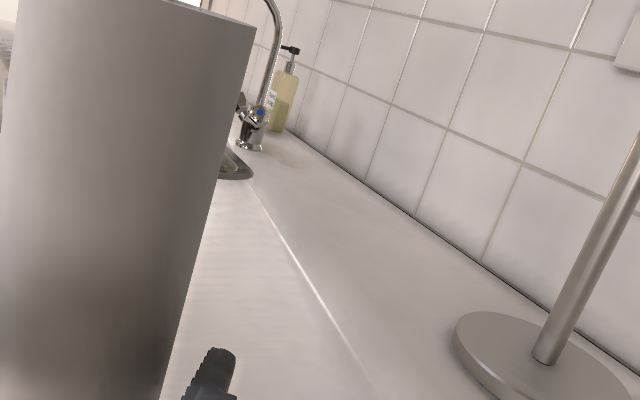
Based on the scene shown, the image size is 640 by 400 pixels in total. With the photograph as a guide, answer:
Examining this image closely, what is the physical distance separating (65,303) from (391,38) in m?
0.909

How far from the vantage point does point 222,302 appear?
1.499ft

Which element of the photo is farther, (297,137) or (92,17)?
(297,137)

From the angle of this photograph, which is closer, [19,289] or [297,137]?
[19,289]

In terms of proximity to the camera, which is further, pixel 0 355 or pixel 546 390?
pixel 546 390

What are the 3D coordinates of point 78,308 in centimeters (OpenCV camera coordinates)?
(-7.8, 3.5, 17.4)

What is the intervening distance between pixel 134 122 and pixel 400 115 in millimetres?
824

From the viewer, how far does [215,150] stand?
0.184 m

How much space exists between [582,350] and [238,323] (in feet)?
1.177

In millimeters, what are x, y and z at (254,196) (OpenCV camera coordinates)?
(-91, -5, 747)

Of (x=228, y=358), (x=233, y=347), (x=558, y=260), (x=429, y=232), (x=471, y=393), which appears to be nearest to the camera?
(x=228, y=358)

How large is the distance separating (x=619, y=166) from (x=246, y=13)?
3.962 ft

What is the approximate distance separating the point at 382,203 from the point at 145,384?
2.428 ft

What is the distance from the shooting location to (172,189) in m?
0.173

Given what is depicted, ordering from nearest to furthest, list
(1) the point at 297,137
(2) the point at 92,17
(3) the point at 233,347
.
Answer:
(2) the point at 92,17 → (3) the point at 233,347 → (1) the point at 297,137

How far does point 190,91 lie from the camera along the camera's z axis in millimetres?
163

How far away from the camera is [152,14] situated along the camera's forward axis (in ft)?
0.488

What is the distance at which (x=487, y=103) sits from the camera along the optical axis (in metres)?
0.789

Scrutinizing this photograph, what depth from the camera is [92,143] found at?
0.157 m

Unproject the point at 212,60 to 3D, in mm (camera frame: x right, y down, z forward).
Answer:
(-33, -43, 164)

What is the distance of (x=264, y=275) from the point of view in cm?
52.9

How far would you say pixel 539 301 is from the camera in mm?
686

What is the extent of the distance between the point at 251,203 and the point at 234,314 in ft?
0.939
